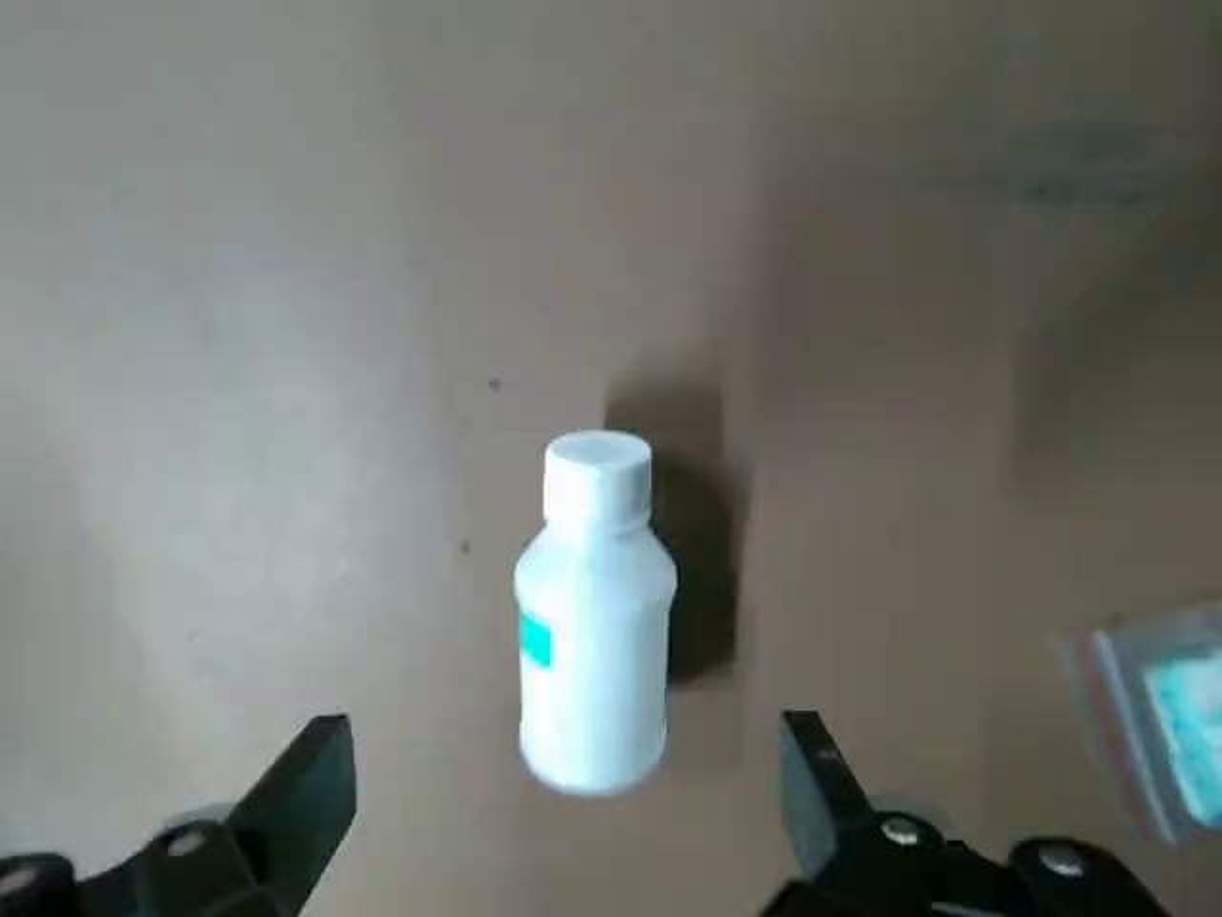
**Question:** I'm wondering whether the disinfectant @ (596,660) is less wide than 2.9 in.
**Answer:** yes

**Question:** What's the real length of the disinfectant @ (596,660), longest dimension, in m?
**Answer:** I make the disinfectant @ (596,660) about 0.105 m.

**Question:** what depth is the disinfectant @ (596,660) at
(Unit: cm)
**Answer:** Its depth is about 20.0 cm.

